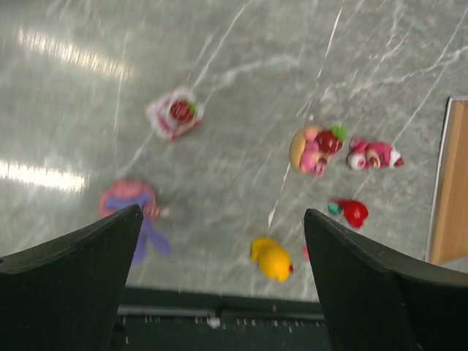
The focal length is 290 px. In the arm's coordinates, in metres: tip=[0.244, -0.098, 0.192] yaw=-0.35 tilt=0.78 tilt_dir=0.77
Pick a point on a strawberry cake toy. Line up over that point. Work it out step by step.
Strawberry cake toy: at (176, 113)
Going straight down, the gripper lands at: (162, 163)
Gap right in the picture ≈ 0.002 m
Gap up in the picture ≈ 0.053 m
Picture right, in the arm's axes = (cos(yaw), sin(yaw)) = (cos(-0.35), sin(-0.35)) = (0.939, -0.343)
Picture up, in the arm's axes = (-sin(yaw), cos(yaw)) = (0.343, 0.939)
Move = gap right · picture right + gap up · picture up = 0.002 · (0.939, -0.343) + 0.053 · (0.343, 0.939) = (0.020, 0.049) m
Goal = tip + move = (0.244, -0.098) + (0.020, 0.049) = (0.264, -0.049) m
Length of the move = √(0.020² + 0.049²) = 0.053 m
Lined up before the move (within 0.02 m)? 0.053 ≥ 0.02, so no
